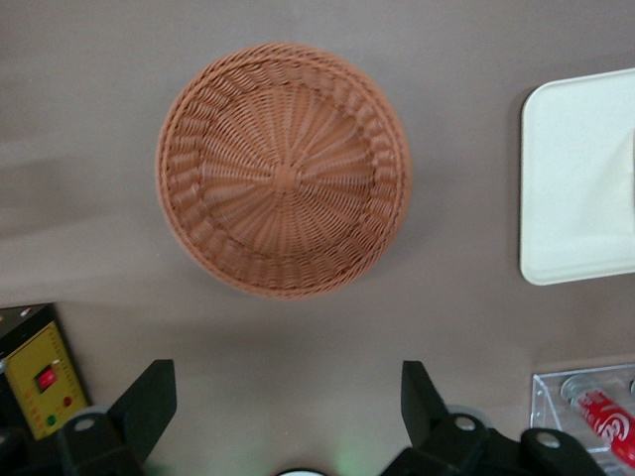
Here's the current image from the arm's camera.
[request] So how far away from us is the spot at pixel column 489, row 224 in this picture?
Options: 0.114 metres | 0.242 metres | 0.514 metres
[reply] 0.514 metres
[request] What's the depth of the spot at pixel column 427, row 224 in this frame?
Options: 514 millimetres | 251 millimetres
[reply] 514 millimetres
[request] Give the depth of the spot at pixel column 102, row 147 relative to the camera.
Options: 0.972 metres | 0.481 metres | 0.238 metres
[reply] 0.481 metres
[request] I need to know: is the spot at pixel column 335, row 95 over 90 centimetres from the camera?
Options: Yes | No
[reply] No
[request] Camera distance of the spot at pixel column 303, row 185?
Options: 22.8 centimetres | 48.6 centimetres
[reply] 48.6 centimetres
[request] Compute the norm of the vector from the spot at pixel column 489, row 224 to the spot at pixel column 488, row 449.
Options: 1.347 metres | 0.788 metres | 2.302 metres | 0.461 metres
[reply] 0.461 metres
